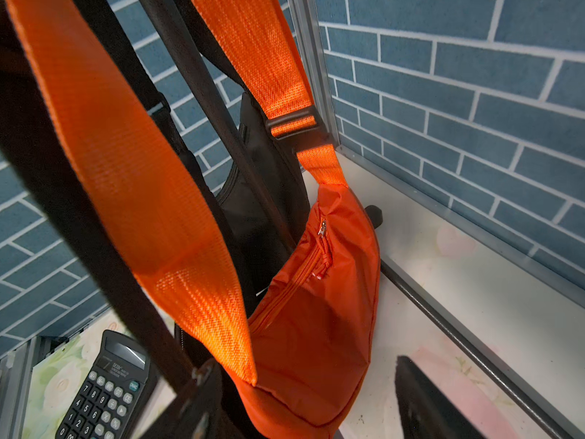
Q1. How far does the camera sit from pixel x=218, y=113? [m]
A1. Approx. 0.202 meters.

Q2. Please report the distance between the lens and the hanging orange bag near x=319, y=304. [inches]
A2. Approx. 11.3 inches.

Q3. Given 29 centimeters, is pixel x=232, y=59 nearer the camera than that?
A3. Yes.

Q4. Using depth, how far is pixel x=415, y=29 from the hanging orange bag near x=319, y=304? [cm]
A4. Approx. 32.7 centimeters.

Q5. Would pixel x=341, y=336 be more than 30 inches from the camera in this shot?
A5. No.

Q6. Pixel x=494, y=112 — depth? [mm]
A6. Approx. 269 millimeters.

